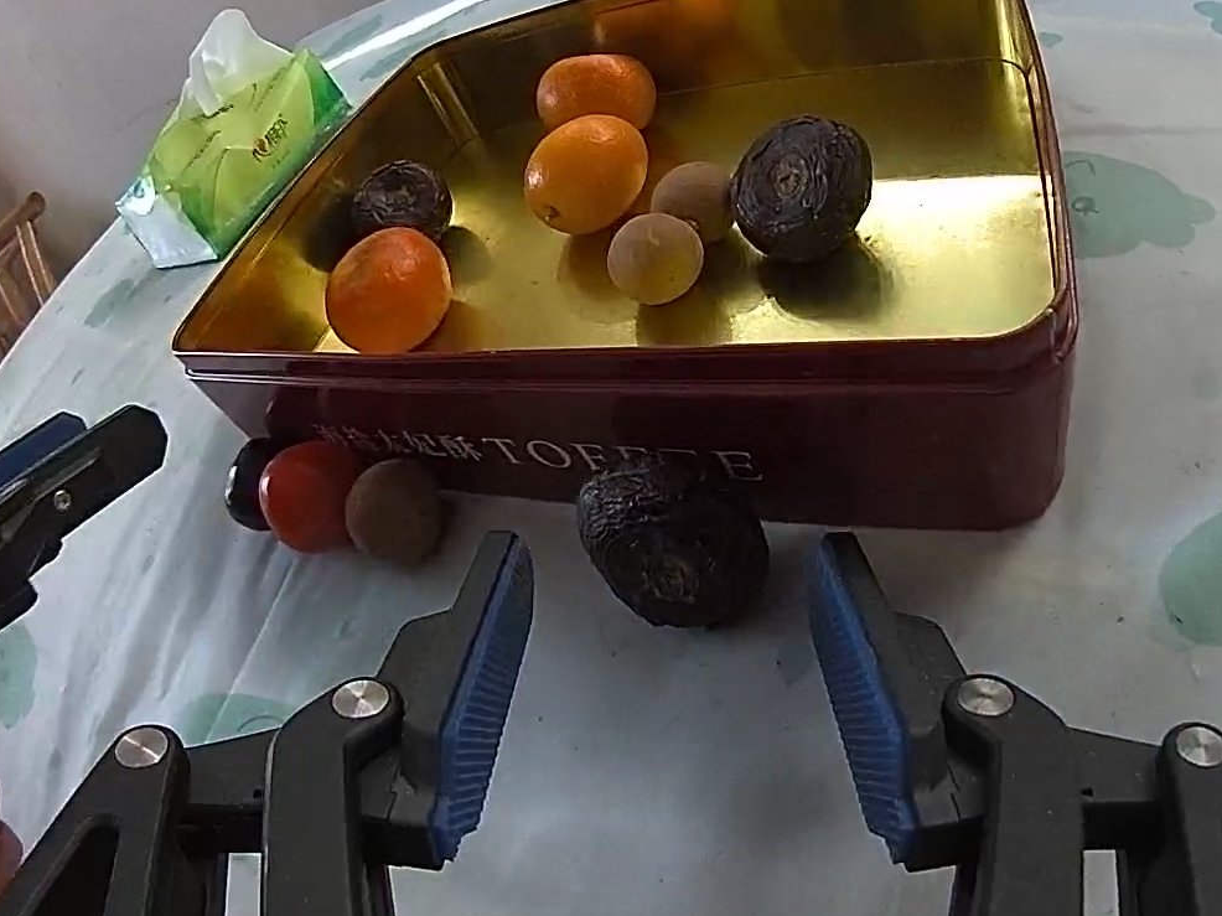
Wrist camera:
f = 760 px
Given the dark wrinkled fruit located at (803,182) and the rough brown round fruit located at (397,501), the object that is smaller in reality is the rough brown round fruit.
The dark wrinkled fruit located at (803,182) lies, in relation to the rough brown round fruit located at (397,501), on the right side of it in the image.
To place the dark wrinkled fruit located at (803,182) at the small red tomato located at (307,485), the robot would have to move it horizontally to the left in the image.
The side of the image the tan round fruit located at (658,249) must move toward to reach the small red tomato located at (307,485) is the left.
